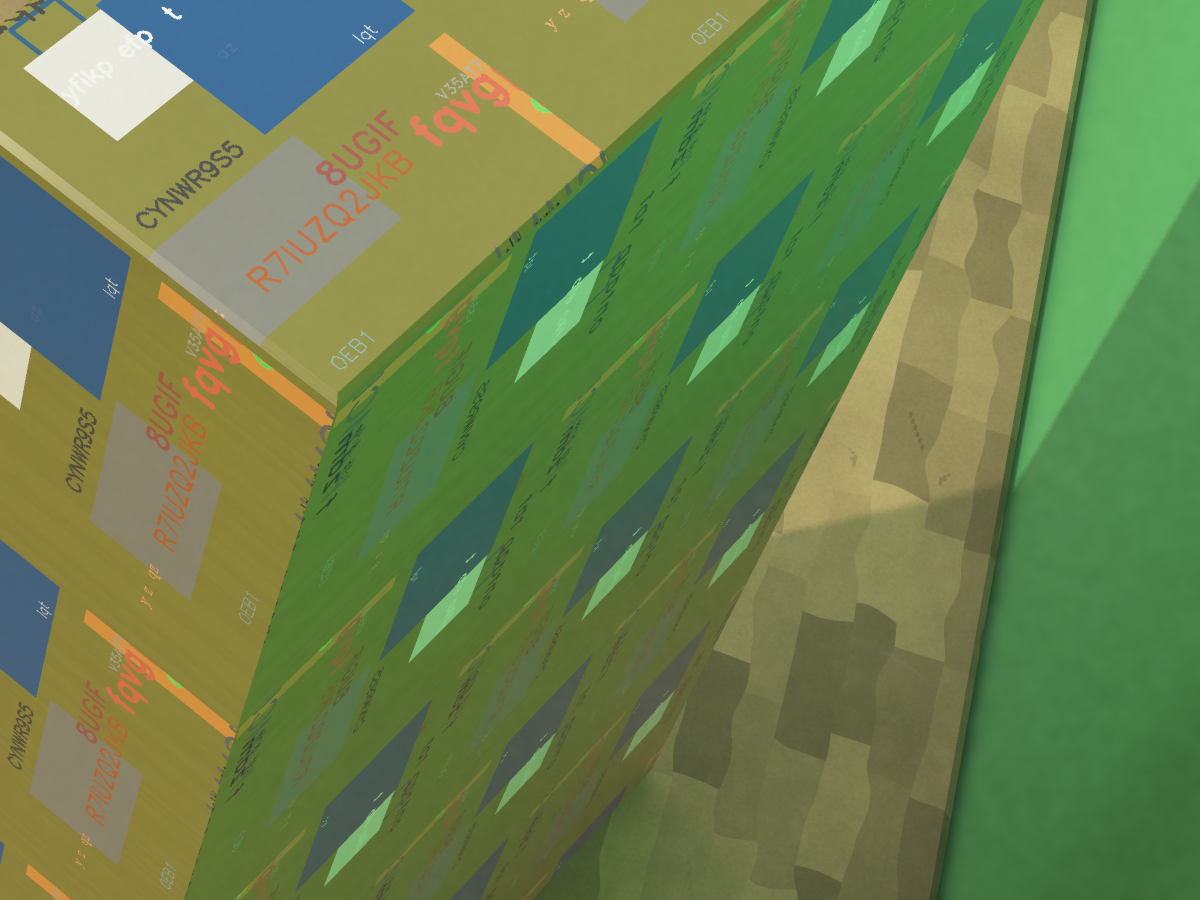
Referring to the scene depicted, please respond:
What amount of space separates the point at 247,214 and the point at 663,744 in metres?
0.359

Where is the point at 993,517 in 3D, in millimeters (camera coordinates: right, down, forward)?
(85, 15, 763)

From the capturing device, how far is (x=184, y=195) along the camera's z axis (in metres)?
0.349

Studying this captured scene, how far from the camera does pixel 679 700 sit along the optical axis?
67.5 cm

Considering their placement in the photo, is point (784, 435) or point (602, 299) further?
point (784, 435)

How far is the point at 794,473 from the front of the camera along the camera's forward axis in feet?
2.007

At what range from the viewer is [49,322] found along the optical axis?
1.190ft

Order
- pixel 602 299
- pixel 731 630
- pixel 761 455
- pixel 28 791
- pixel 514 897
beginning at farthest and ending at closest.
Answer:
pixel 731 630 > pixel 514 897 > pixel 761 455 > pixel 28 791 > pixel 602 299

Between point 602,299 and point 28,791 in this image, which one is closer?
point 602,299

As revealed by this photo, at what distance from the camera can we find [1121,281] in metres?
0.728

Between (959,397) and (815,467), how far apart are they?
0.137 feet

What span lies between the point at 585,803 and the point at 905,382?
16.1cm

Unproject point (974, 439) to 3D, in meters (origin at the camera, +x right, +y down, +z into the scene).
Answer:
(0.082, -0.002, 0.774)

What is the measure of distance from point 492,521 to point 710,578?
0.180 metres

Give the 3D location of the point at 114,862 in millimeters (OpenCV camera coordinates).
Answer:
(-59, 50, 429)

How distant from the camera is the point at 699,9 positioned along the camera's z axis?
0.380 m

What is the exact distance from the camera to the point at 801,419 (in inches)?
22.85

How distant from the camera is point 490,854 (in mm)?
601

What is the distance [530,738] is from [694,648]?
9.3cm

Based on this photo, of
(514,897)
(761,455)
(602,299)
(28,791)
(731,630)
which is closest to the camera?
(602,299)

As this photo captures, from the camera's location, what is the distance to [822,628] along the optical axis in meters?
0.736

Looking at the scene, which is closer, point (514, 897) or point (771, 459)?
point (771, 459)

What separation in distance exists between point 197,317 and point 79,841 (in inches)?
4.25
